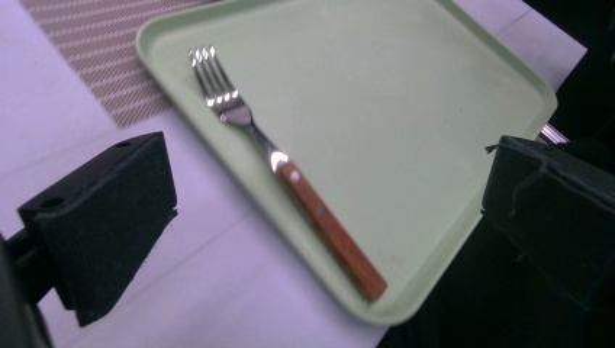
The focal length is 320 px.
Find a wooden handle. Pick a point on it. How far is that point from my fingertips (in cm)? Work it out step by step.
Where the fingertips would meet: pixel (321, 160), depth ≈ 10.8 cm
Wooden handle: pixel (366, 277), depth ≈ 18.7 cm
Forward = object depth - fingertip depth = 18.7 - 10.8 = 7.9 cm
Right of the fingertips ≈ 3.0 cm
Down from the fingertips ≈ 6.6 cm
Distance = √(forward² + right² + down²) = √(7.9² + 3.0² + 6.6²) = 10.7 cm
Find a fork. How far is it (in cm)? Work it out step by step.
Pixel: (225, 102)
Edges: (190, 50), (374, 299)
Size in pixels = √((374 - 190)² + (299 - 50)²) = 310 px
Actual size ≈ 21.8 cm
Distance = focal length · actual size / size in pixels = 320 · 21.8 / 310 = 22.5 cm
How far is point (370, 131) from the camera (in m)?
0.259
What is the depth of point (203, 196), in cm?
19.1
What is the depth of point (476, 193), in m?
0.263
